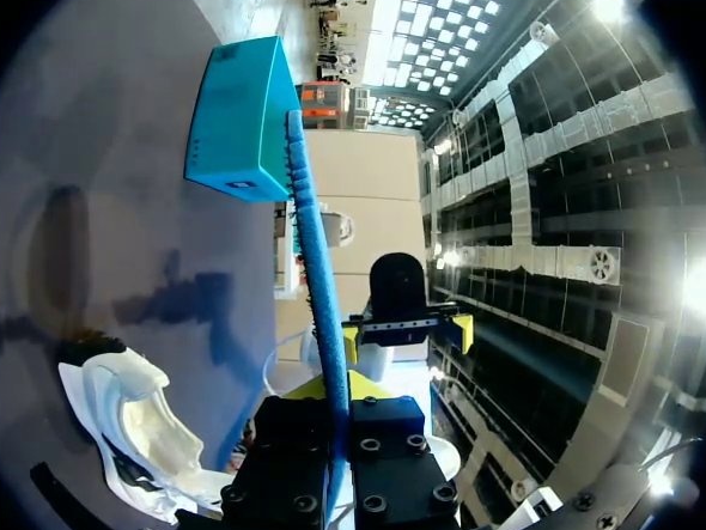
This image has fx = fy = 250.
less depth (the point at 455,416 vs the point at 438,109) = point at 455,416
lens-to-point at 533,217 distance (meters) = 3.76
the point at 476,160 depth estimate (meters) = 5.22
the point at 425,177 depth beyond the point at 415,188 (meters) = 4.51
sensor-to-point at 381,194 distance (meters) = 2.47
